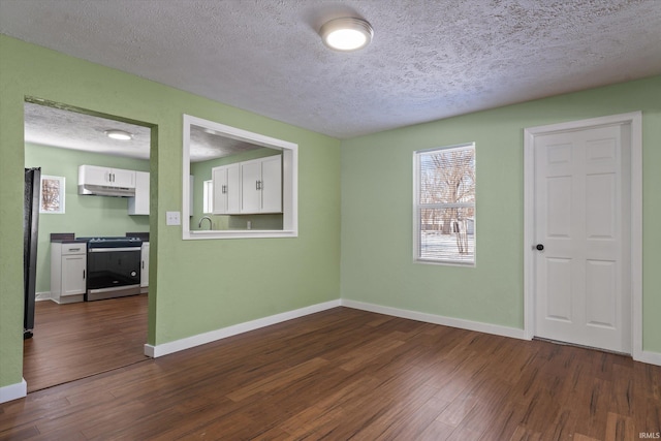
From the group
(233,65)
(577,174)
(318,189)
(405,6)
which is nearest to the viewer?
(405,6)

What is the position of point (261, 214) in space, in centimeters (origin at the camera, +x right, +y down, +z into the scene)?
(-107, -10, 548)

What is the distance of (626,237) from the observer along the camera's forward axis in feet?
10.3

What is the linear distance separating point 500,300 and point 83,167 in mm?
6379

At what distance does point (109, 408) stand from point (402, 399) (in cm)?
190

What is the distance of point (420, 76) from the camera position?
3.02 meters

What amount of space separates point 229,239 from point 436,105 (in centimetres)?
261

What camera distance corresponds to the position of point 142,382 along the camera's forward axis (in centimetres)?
263

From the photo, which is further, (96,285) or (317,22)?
(96,285)

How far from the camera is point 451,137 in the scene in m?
4.11

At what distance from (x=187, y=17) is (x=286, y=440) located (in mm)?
2539

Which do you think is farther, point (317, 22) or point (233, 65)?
point (233, 65)

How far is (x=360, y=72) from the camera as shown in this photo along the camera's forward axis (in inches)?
116

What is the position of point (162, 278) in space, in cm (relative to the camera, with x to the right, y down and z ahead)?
(-152, 52, 319)

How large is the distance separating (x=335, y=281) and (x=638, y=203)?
11.4ft

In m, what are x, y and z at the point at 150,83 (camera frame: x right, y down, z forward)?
(-1.58, -1.21, 3.10)

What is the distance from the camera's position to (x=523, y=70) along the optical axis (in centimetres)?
289

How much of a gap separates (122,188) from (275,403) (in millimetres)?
5331

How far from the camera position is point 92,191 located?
18.9 feet

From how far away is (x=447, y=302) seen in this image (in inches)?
163

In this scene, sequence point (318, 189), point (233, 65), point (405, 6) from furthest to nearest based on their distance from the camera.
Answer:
point (318, 189), point (233, 65), point (405, 6)

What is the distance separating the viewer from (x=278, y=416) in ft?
7.08

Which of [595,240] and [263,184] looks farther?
[263,184]
